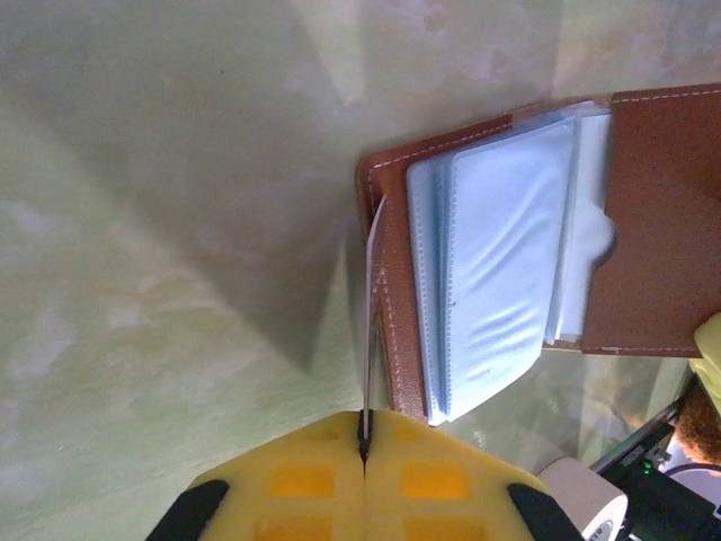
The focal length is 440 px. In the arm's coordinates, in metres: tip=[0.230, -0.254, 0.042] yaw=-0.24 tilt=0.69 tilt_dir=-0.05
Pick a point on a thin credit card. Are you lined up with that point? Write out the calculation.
Thin credit card: pixel (368, 327)
Spot straight below the gripper: (292, 345)
Gap right in the image ≈ 0.023 m
Gap up in the image ≈ 0.000 m
Image right, in the arm's axes = (cos(yaw), sin(yaw)) = (cos(-0.24), sin(-0.24)) = (0.971, -0.238)
Image up, in the arm's axes = (-sin(yaw), cos(yaw)) = (0.238, 0.971)
Move = gap right × image right + gap up × image up = 0.023 × (0.971, -0.238) + 0.000 × (0.238, 0.971) = (0.022, -0.005) m
Target = tip + move = (0.230, -0.254) + (0.022, -0.005) = (0.252, -0.259) m
Distance to move = √(0.022² + (-0.005)²) = 0.023 m
Lined up (within 0.02 m)? 0.023 ≥ 0.02, so no
